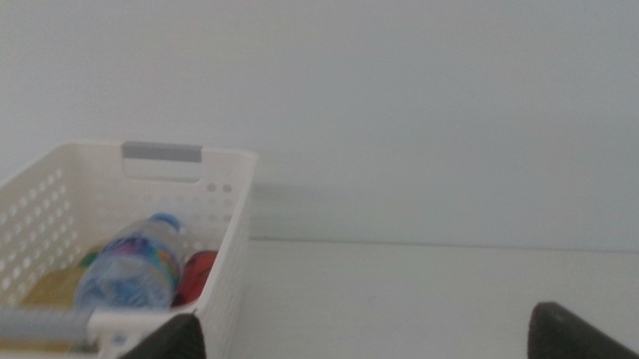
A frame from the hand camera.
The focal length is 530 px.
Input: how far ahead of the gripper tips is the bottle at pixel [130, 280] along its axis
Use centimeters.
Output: ~24.8 cm.
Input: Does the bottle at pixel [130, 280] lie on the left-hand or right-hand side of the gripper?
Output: Left.
